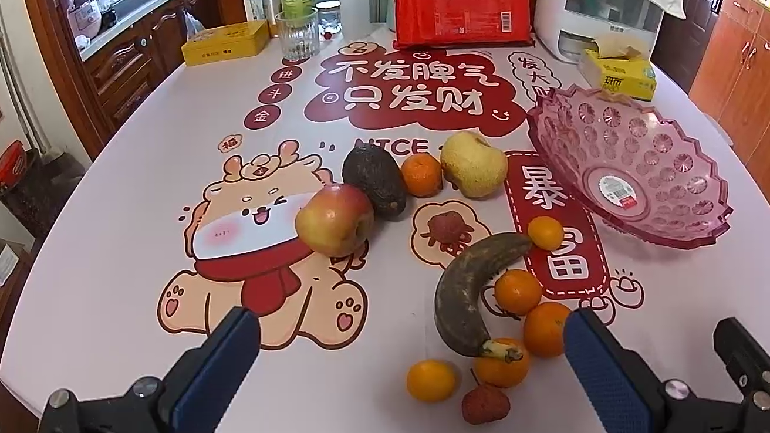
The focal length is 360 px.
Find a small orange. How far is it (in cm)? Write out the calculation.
Pixel: (422, 175)
Endpoints: (415, 153), (429, 197)
Size in pixels = sqrt((429 - 415)^2 + (197 - 153)^2) = 46 px
Actual size ≈ 4.7 cm
Distance = focal length * actual size / size in pixels = 360 * 4.7 / 46 = 36.8 cm
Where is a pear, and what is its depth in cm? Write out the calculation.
Pixel: (473, 163)
Endpoints: (446, 139), (500, 188)
Size in pixels = sqrt((500 - 446)^2 + (188 - 139)^2) = 73 px
Actual size ≈ 7.3 cm
Distance = focal length * actual size / size in pixels = 360 * 7.3 / 73 = 36.0 cm
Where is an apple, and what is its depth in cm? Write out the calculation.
Pixel: (334, 219)
Endpoints: (317, 253), (353, 187)
Size in pixels = sqrt((353 - 317)^2 + (253 - 187)^2) = 75 px
Actual size ≈ 6.4 cm
Distance = focal length * actual size / size in pixels = 360 * 6.4 / 75 = 30.7 cm
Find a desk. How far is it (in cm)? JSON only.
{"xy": [117, 222], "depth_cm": 34.9}
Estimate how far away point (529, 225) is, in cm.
33.9
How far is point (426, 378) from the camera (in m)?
0.232
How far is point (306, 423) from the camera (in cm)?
22.8
